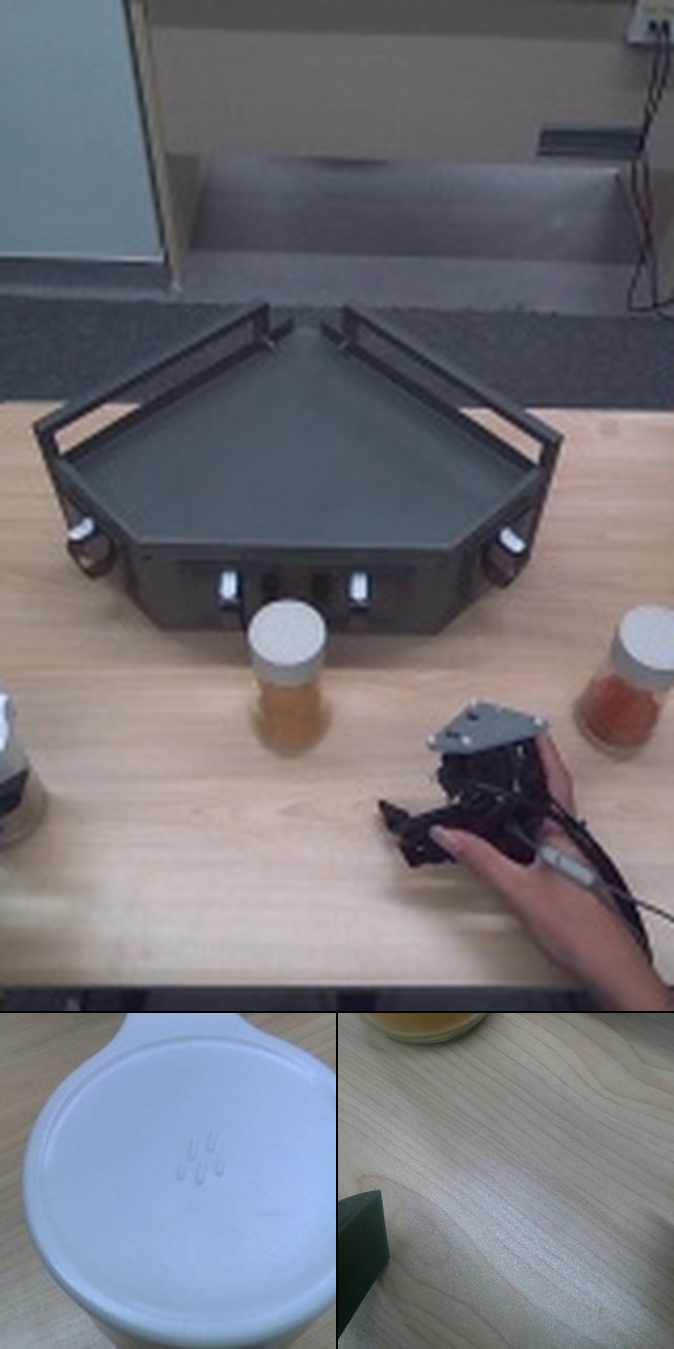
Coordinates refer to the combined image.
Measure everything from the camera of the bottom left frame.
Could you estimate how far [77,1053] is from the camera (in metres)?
0.27

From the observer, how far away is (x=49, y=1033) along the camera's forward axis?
0.917 ft

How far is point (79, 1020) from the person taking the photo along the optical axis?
0.28 meters

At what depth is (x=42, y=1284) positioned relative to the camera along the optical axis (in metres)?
0.21

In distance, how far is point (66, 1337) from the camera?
0.20 metres

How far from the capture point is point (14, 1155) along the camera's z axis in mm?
244

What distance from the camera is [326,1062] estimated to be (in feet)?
0.86

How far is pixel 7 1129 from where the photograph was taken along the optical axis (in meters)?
0.25

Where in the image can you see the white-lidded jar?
[206, 1190]
